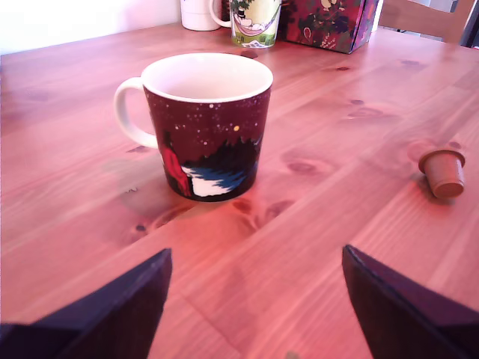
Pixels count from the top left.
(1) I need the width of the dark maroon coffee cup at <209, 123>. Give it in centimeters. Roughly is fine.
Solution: 10 centimeters
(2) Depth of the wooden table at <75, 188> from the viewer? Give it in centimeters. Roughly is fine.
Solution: 24 centimeters
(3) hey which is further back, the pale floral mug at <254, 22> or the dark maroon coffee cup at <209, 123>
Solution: the pale floral mug
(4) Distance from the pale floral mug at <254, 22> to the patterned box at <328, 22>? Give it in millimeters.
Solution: 109 millimeters
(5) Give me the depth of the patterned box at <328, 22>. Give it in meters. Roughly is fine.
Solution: 0.50 meters
